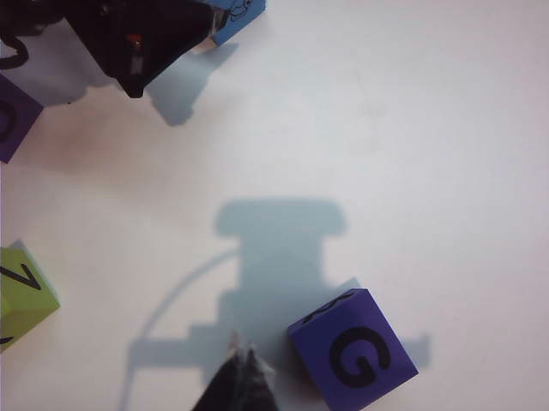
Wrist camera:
The gripper needs to line up with the purple block at (353, 349); what side-to-side move does that take? (Unit: m) Format: JSON Positive means right.
=> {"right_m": 0.047}
For alignment with the landmark lime block at (21, 296), is a left correction of the hand required? Format: JSON
=> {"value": true}
Question for the scene: gripper goes 0.038 meters ahead in its facing direction — is the purple block at (353, 349) still beyond it? Format: JSON
=> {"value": true}
